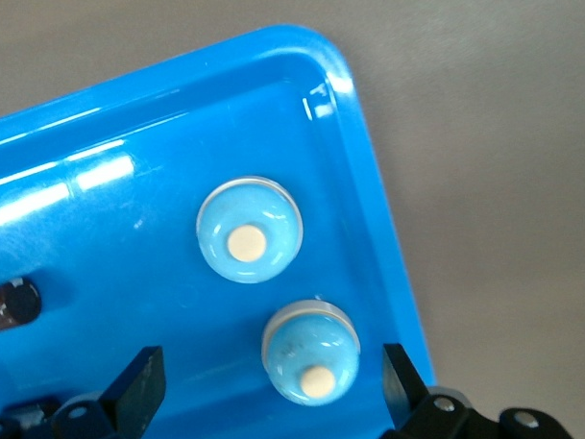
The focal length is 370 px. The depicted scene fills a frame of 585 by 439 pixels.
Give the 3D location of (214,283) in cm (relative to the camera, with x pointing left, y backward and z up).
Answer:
(5.2, -24.7, -4.3)

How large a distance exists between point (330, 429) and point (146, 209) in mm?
195

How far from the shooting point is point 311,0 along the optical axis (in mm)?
212

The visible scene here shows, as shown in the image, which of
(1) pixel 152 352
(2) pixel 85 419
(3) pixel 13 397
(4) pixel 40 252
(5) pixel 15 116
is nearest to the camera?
(2) pixel 85 419

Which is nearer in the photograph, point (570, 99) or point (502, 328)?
point (570, 99)

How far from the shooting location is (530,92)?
227mm

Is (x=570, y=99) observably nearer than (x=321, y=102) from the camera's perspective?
No

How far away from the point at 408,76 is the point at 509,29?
66 millimetres

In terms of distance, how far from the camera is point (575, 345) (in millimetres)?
266

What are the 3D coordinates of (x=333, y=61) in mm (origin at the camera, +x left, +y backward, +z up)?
(-21, -188, 80)

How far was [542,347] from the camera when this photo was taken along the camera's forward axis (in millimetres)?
266

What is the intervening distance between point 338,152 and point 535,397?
0.790 ft

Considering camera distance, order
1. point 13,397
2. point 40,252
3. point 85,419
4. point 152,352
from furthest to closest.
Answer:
point 13,397
point 40,252
point 152,352
point 85,419

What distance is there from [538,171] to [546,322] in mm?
110

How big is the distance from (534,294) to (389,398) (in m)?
0.18

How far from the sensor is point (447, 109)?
0.23 metres

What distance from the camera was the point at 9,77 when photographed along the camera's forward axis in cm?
21.7

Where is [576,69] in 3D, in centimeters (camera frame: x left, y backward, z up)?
(-17.6, -22.5, 9.3)

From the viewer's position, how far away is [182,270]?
9.60 inches

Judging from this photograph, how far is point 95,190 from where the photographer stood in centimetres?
22.9

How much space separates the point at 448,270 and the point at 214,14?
0.22 metres

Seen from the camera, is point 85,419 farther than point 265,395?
No

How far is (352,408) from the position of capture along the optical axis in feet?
0.86
